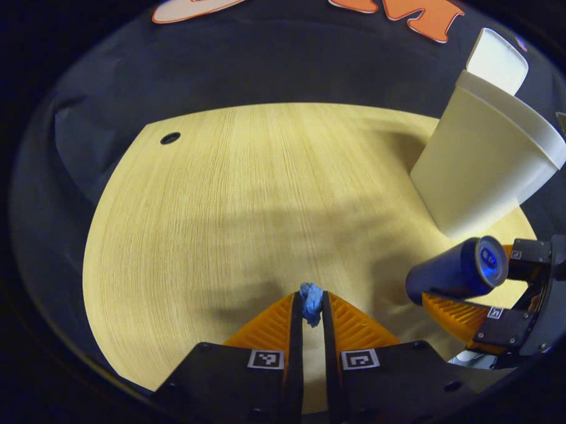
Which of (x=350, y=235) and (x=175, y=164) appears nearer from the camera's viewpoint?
(x=350, y=235)

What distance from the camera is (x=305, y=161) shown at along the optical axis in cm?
29.5

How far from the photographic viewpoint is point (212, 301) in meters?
0.188

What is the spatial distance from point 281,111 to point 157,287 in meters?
0.420

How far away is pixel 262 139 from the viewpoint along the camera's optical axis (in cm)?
32.5

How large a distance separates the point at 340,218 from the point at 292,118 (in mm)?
262

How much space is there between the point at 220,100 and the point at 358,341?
1.641ft

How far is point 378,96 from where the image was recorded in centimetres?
37.5

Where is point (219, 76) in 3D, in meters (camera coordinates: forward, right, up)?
(0.315, -0.146, 0.319)

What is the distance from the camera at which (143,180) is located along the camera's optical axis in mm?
284

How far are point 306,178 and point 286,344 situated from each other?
0.239 m

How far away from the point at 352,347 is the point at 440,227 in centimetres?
25.6

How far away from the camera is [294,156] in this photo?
0.988 ft

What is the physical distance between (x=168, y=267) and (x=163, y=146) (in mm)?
273

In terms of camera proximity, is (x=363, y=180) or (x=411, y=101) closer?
(x=363, y=180)

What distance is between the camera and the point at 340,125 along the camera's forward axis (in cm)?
35.5

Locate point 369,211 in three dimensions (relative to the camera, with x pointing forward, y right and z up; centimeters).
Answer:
(24.6, 11.3, 0.1)

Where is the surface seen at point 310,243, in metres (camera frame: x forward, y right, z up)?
(0.223, 0.031, -0.041)

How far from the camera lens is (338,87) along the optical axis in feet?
1.206

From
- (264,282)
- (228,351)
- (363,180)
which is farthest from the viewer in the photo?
(363,180)

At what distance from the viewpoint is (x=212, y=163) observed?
297 millimetres

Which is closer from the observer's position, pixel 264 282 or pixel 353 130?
pixel 264 282

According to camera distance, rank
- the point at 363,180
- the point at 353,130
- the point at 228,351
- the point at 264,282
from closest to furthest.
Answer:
1. the point at 228,351
2. the point at 264,282
3. the point at 363,180
4. the point at 353,130
